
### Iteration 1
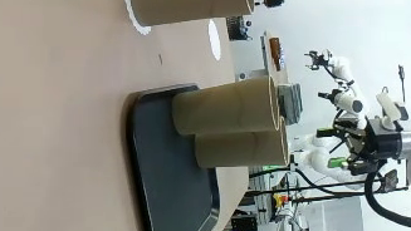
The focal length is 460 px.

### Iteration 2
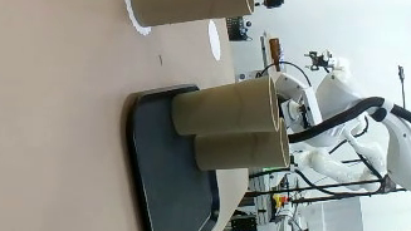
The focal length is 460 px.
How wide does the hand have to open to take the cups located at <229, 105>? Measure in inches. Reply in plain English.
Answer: Around 2.8 in across.
